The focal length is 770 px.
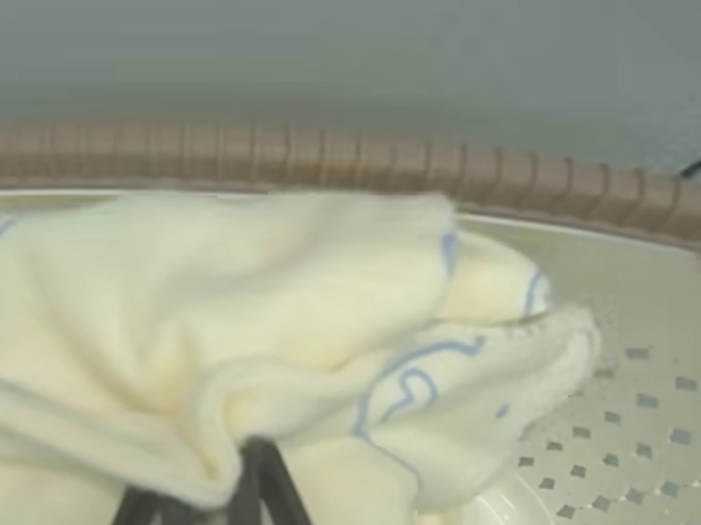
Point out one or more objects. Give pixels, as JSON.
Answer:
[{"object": "clothes", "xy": [94, 325]}]

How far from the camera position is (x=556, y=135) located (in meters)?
0.236

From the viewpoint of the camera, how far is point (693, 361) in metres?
0.171

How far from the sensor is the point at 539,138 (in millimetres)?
238

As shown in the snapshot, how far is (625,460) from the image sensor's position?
19.1 centimetres

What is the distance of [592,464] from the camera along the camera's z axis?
0.201m
